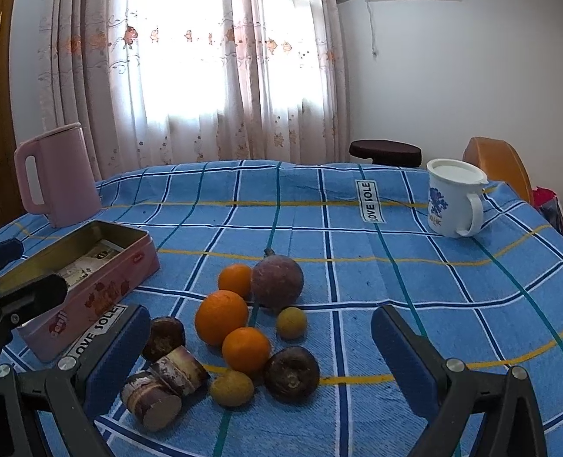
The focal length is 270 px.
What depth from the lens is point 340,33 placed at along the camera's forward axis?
1.934m

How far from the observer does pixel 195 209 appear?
46.6 cm

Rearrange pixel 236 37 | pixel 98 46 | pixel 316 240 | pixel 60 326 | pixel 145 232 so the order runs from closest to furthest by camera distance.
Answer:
pixel 60 326
pixel 145 232
pixel 316 240
pixel 98 46
pixel 236 37

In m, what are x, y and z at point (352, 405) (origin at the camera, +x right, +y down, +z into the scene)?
(0.051, 0.119, 0.148)

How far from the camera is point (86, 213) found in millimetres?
470

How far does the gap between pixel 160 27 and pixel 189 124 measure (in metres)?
0.570

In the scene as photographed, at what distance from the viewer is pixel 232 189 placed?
0.484m

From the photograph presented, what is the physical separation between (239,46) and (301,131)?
3.046ft

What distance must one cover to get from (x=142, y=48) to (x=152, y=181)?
90.8 centimetres

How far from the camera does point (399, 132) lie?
87.02 inches

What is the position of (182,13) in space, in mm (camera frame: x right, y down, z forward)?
(-489, -1129, 985)

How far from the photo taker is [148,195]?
51.2 cm

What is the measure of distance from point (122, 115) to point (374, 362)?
4.178 feet

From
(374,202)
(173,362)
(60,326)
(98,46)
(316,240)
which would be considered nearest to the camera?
(173,362)

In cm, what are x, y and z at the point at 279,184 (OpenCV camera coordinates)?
(-0.3, -7.8, 47.0)

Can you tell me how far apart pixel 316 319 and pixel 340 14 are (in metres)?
2.861

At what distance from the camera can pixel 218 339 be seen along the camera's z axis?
19.0 cm

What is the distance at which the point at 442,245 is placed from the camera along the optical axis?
329 mm

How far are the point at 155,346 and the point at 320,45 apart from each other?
2.391 m

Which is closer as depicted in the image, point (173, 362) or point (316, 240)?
point (173, 362)

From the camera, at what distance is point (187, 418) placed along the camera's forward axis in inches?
5.50

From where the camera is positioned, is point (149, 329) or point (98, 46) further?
point (98, 46)
